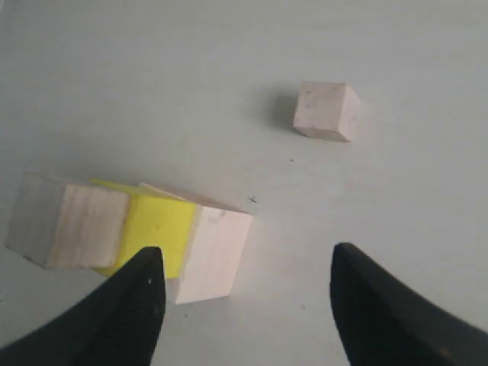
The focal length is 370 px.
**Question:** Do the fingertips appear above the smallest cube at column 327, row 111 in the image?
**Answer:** No.

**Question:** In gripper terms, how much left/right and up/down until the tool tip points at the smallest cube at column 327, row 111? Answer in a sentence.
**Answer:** That's 6.8 centimeters right and 1.1 centimeters up.

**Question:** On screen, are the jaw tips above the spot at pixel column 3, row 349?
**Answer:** Yes.

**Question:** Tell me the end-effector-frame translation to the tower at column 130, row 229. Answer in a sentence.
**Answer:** Move the gripper 7.7 centimeters left, 5.5 centimeters down and 12.7 centimeters forward.

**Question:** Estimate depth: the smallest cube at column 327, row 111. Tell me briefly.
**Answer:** 30.0 centimeters.

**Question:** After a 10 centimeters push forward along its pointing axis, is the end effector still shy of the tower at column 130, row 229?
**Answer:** Yes.

